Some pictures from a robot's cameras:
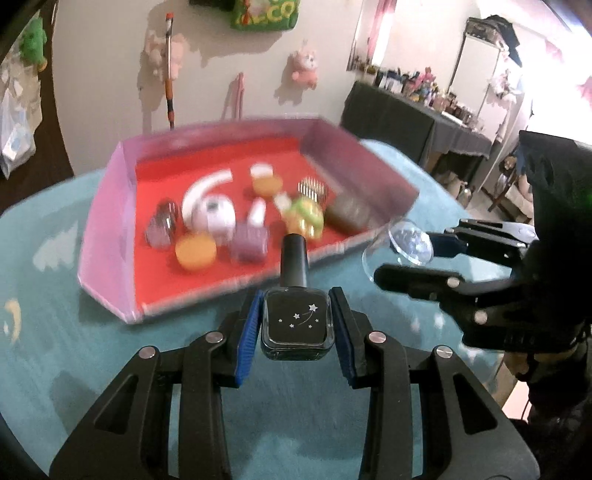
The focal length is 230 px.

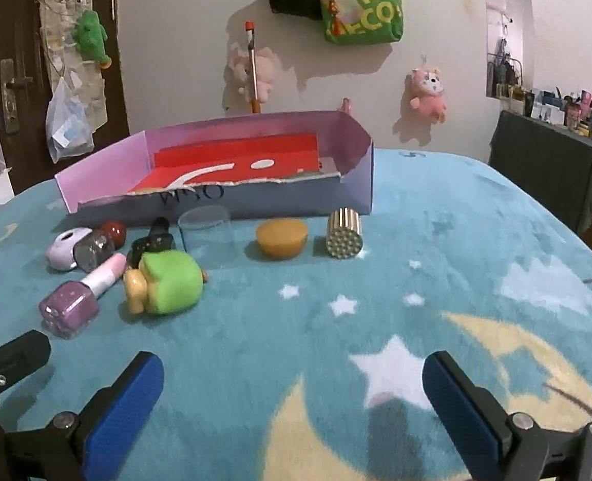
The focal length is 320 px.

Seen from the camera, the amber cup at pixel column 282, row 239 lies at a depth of 21 centimeters.
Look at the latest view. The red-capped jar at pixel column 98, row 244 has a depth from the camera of 21 centimeters.
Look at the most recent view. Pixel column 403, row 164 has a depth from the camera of 41 centimeters.
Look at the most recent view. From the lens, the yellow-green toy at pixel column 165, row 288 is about 16 centimeters away.
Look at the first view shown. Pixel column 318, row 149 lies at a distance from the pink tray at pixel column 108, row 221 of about 32 centimeters.
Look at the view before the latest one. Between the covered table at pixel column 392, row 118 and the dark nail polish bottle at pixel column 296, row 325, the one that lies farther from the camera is the covered table.
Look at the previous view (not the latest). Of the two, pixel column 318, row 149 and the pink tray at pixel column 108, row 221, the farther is pixel column 318, row 149.
